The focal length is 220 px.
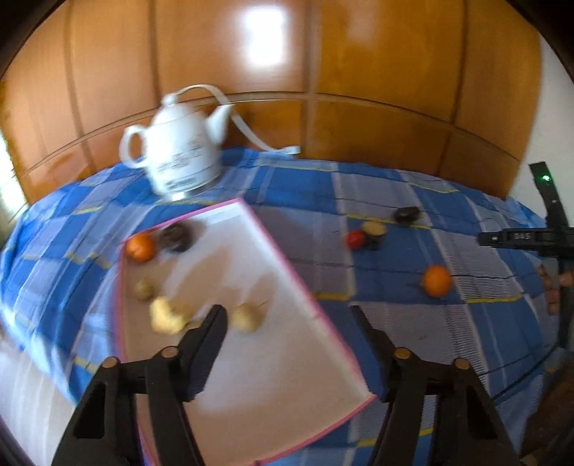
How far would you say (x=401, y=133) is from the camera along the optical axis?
43.9 cm

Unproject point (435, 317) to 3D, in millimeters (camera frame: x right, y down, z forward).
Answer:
(181, 81, 212)

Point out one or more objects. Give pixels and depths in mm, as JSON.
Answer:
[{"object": "white ceramic electric kettle", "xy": [181, 158], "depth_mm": 325}, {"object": "dark round fruit", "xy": [177, 237], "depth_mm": 265}, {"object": "pale round fruit", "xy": [246, 316], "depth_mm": 190}, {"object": "shallow pink-rimmed white tray", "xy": [287, 280], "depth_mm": 230}]

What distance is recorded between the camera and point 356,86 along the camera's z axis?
1.228 ft

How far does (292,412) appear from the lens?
0.487 feet

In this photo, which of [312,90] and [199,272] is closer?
[199,272]

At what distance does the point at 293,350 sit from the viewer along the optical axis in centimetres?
19.0

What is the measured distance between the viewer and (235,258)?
10.54 inches

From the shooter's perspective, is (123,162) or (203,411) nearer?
(203,411)

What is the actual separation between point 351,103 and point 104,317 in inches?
23.44

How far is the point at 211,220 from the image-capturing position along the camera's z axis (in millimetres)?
310

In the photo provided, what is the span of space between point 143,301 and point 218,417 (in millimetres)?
159

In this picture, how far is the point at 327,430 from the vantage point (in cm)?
11.7

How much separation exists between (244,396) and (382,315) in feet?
0.54

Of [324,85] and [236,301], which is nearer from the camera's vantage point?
[236,301]

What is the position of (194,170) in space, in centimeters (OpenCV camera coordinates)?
(-16.1, -14.2, 35.2)

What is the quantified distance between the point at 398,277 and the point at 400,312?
0.05 m

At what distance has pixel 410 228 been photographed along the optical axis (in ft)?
1.09
